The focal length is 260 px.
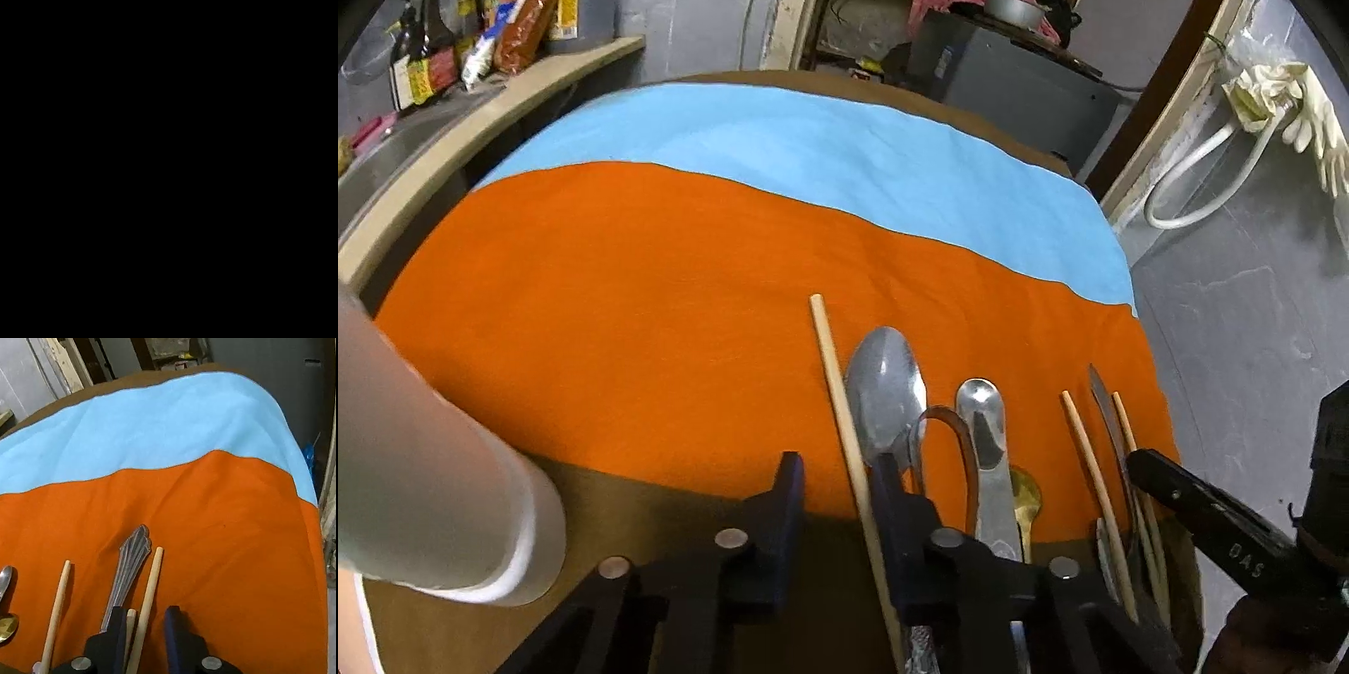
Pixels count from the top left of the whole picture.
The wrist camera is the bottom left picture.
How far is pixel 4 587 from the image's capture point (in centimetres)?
14.6

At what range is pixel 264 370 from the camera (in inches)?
32.51

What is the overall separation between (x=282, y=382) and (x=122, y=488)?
951mm

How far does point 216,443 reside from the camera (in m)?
0.194

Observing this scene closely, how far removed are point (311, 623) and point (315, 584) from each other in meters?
0.026

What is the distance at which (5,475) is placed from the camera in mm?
258

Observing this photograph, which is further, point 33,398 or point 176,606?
point 33,398

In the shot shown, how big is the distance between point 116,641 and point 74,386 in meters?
0.679

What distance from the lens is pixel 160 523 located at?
160mm

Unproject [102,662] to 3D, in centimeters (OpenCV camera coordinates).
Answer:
(-2.2, 5.3, 7.4)

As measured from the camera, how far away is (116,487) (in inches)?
7.45

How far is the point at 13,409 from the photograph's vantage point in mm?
636

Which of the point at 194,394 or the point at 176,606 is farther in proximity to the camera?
the point at 194,394

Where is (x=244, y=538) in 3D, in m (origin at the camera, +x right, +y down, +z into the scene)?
(0.043, 0.017, 0.139)

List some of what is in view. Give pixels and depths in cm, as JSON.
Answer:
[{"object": "patterned steel handle", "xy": [129, 568], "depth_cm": 14.1}]

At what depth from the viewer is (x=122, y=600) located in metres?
0.127

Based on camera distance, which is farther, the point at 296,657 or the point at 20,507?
the point at 20,507

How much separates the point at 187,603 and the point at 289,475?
129mm
